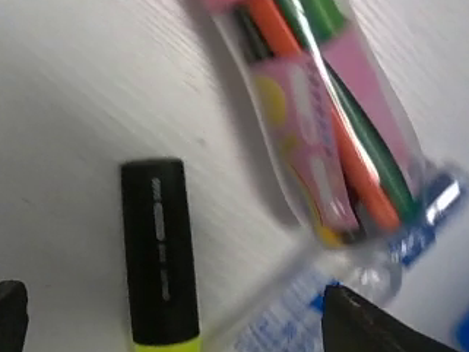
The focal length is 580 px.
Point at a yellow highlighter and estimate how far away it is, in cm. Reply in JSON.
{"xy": [155, 212], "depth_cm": 21.5}
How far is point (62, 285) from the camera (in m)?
0.23
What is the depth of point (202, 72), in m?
0.21
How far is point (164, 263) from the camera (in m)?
0.22
